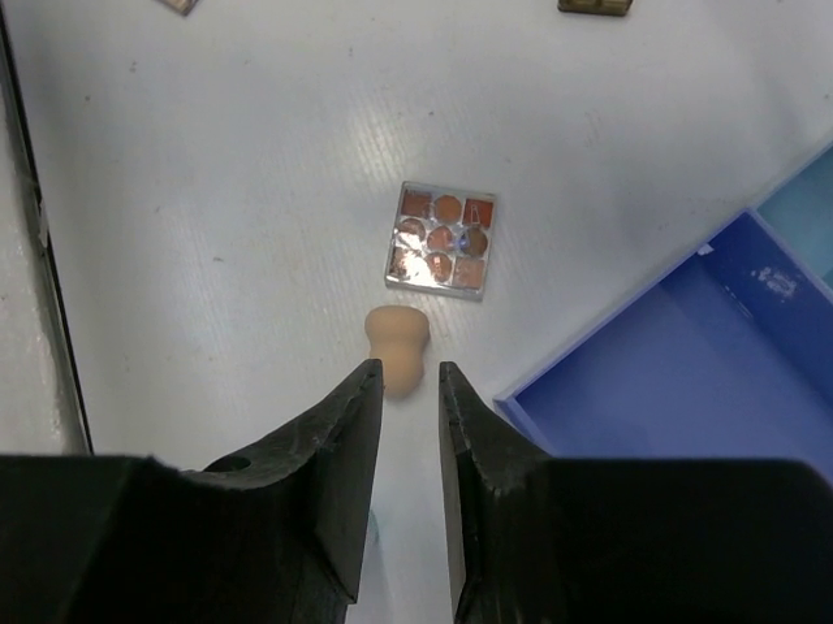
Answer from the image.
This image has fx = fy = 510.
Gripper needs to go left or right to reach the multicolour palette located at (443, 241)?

right

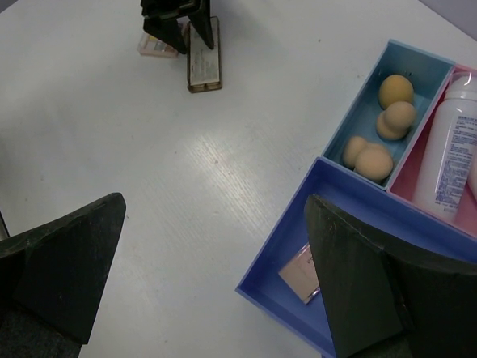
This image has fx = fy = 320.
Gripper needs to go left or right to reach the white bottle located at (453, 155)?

right

